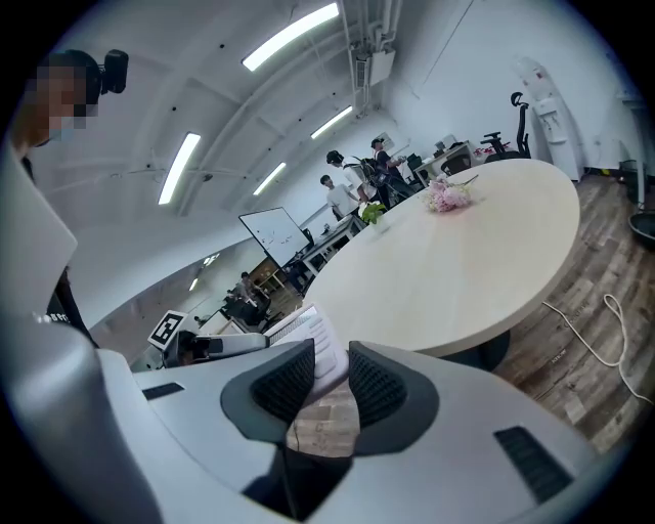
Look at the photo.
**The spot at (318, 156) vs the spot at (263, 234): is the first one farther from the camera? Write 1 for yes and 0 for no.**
1

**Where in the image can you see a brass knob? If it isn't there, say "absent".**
absent

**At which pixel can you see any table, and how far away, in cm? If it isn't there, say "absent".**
(461, 257), 22 cm

